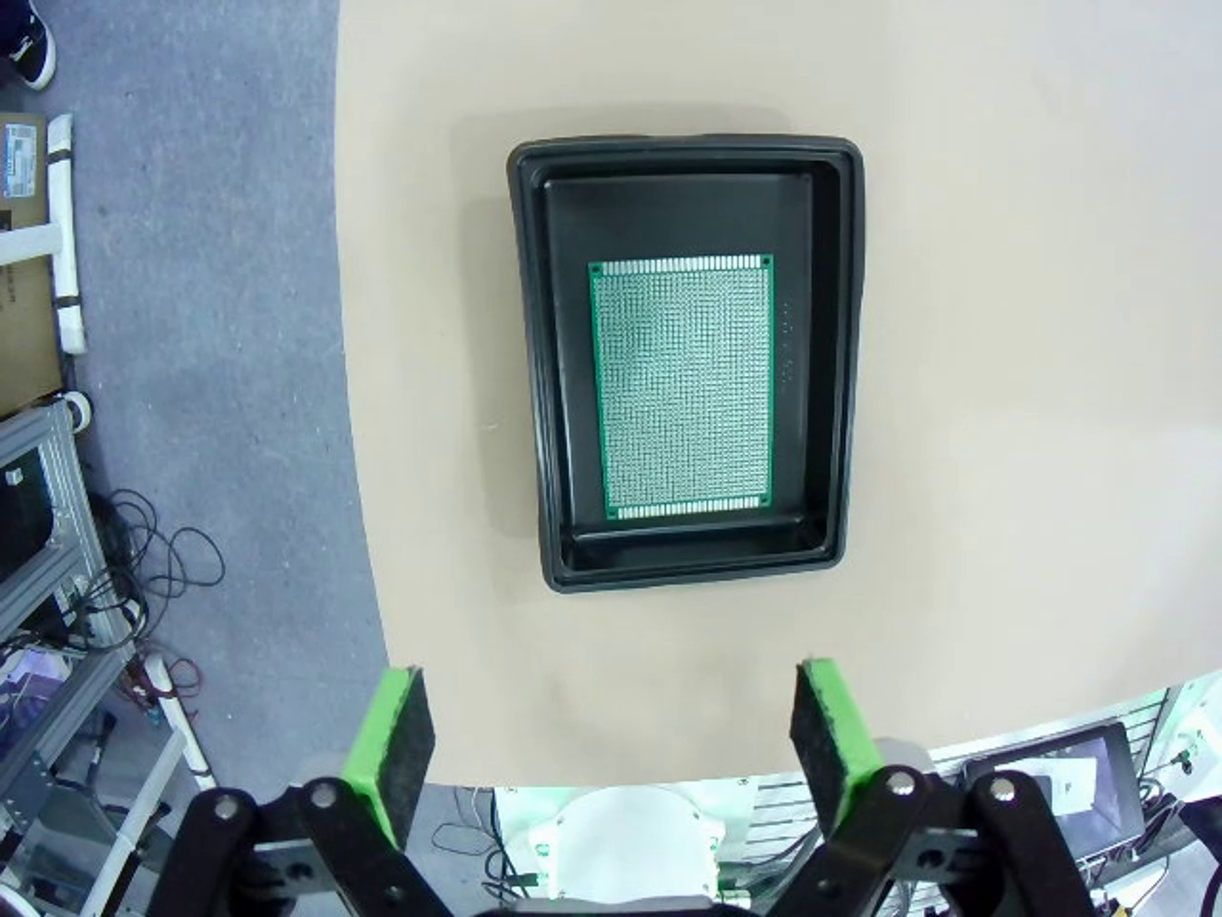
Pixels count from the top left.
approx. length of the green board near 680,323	118 millimeters.
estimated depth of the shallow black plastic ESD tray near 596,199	267 millimeters.
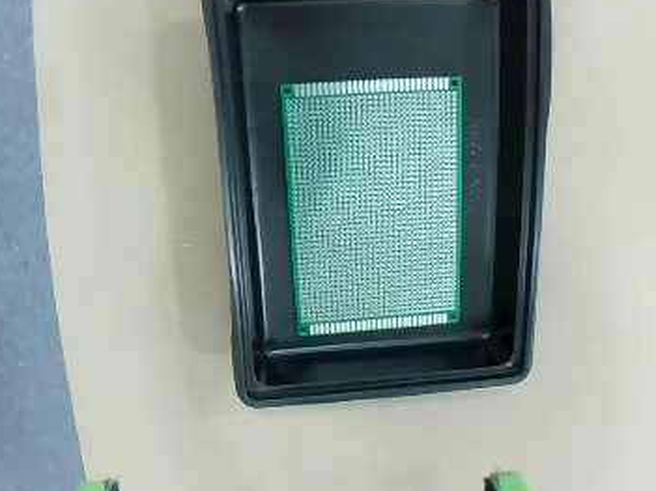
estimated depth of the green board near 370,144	290 millimeters.
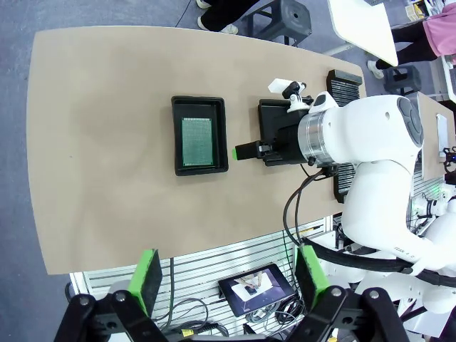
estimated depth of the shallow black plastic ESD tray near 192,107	631 millimeters.
